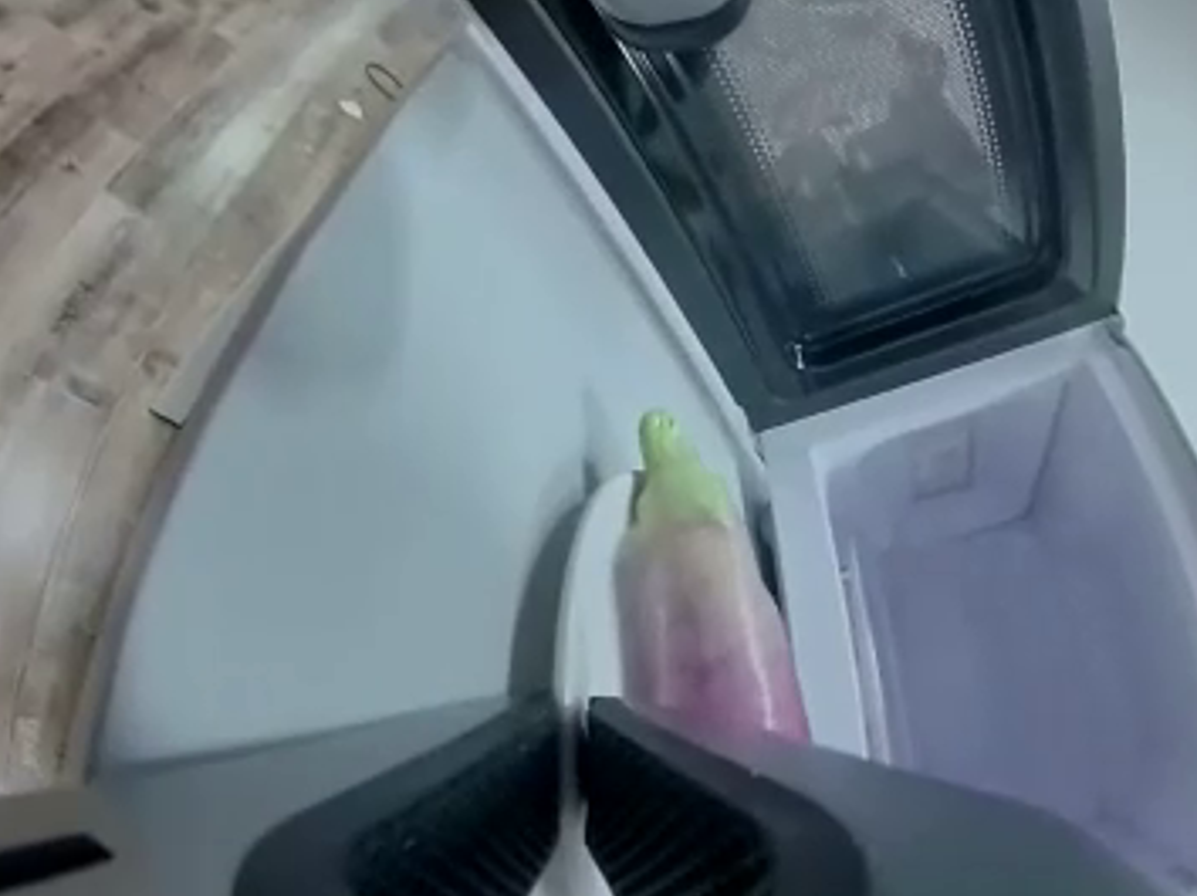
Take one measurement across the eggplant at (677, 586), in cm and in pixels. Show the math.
Real size ~ 4.0 cm
Opposite edges: (617, 599), (759, 569)
Size in pixels = sqrt((759 - 617)**2 + (599 - 569)**2) = 145 px
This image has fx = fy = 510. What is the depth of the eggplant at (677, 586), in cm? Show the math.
Distance = focal length * real size / size in pixels = 510 * 4.0 / 145 = 14.1 cm
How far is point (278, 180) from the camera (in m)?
0.96
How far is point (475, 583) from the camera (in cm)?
11.5
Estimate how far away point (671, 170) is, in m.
0.21
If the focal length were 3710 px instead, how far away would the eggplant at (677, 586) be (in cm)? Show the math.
Distance = focal length * real size / size in pixels = 3710 * 4.0 / 145 = 102.3 cm
